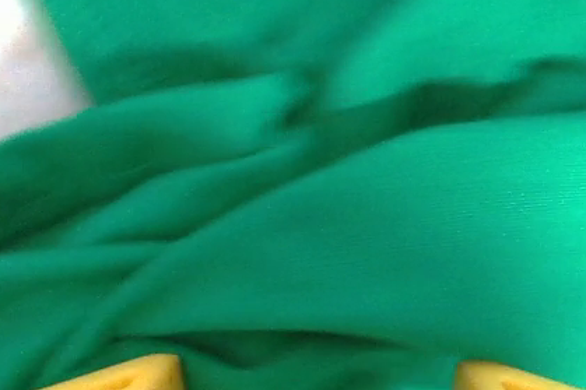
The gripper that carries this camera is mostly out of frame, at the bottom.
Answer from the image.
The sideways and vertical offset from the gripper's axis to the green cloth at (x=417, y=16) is 2.0cm to the right and 5.4cm up.
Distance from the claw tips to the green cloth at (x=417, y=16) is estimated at 7.4cm.
